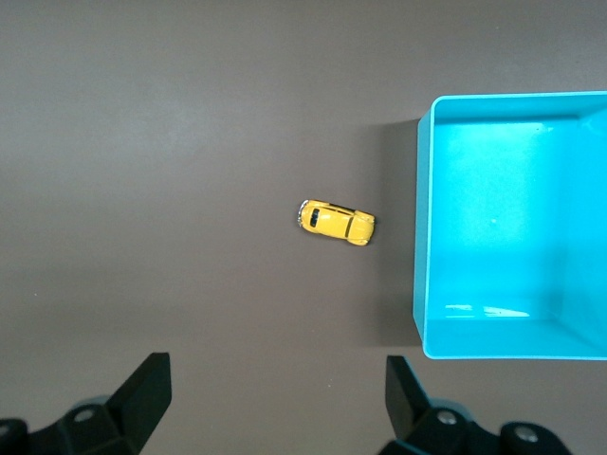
### How much further from the camera does the surface at column 144, row 339 appear to be than the surface at column 415, row 92?
Roughly 8.0 centimetres.

### Work out how far the surface at column 210, row 220 is from the camera's viewpoint.
Roughly 55.1 centimetres.

### Work out how far the surface at column 269, row 400 is from the camera's viewpoint.
Roughly 59.2 centimetres.

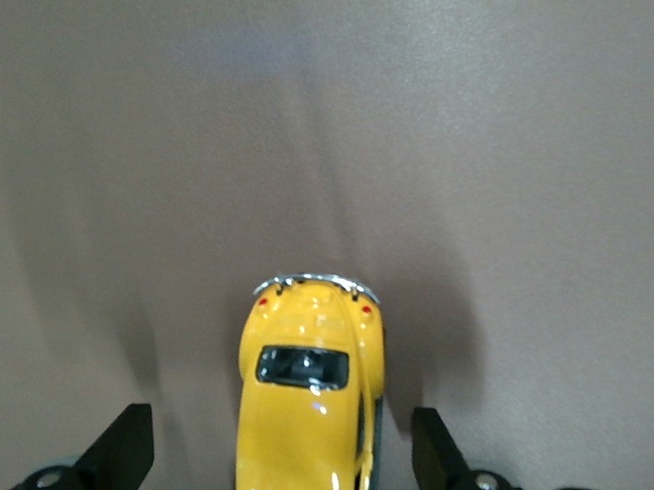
### How much further from the camera does the surface at column 188, row 205 appear to be than the surface at column 60, row 487?
Roughly 5.2 centimetres.

### Work out how far the surface at column 373, row 17 is from the camera's viewpoint.
Roughly 13.9 centimetres.

### Work out how far the surface at column 106, row 320 is from the camera's viewpoint.
Roughly 16.0 centimetres.

